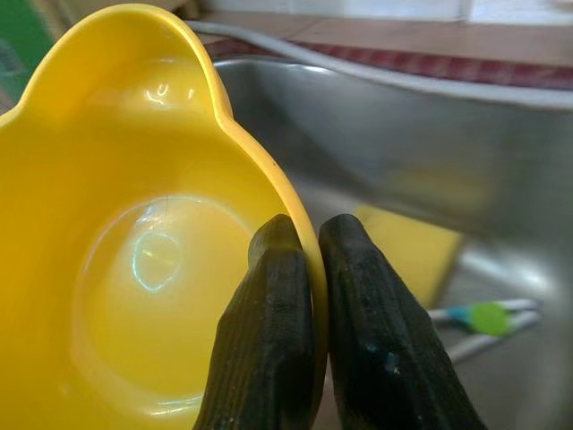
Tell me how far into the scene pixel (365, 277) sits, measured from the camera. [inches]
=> 2.6 in
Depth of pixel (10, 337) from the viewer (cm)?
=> 13.6 cm
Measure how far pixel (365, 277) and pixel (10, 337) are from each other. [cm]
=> 14.2 cm
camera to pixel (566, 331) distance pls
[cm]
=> 22.2 cm
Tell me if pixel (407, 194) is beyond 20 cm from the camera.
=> Yes
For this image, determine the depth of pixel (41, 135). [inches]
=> 4.9 in
